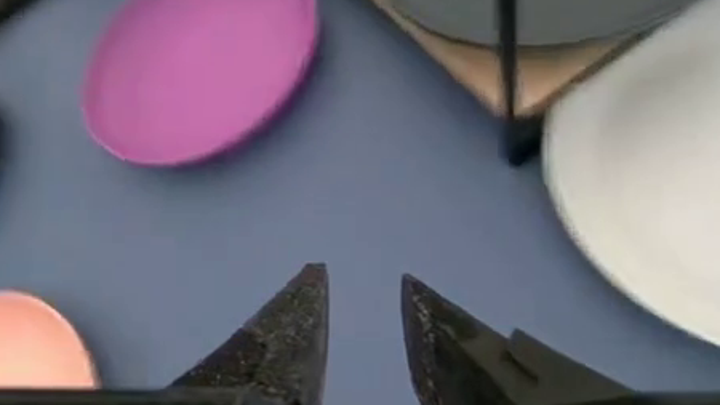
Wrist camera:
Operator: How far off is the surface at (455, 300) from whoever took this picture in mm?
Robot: 279mm
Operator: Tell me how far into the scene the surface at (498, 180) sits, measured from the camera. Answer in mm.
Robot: 300mm
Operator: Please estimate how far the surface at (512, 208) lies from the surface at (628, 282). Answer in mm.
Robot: 67mm
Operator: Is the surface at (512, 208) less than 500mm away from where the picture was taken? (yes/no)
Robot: yes
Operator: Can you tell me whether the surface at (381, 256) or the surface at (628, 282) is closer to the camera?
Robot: the surface at (628, 282)
